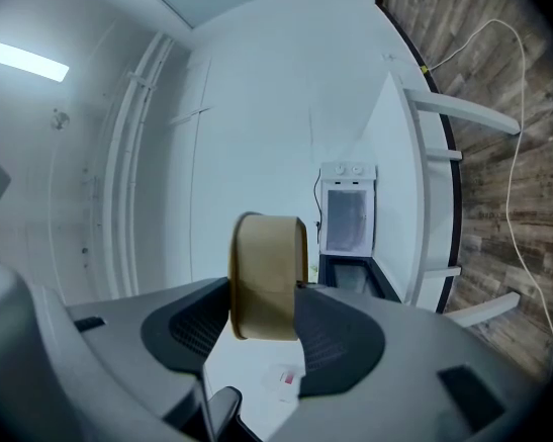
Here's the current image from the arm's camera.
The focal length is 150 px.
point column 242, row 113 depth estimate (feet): 4.0
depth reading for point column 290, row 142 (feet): 3.6
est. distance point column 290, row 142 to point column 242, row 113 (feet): 2.0
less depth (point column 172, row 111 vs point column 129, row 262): point column 129, row 262
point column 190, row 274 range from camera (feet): 5.1
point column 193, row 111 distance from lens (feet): 4.7
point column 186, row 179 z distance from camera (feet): 4.9
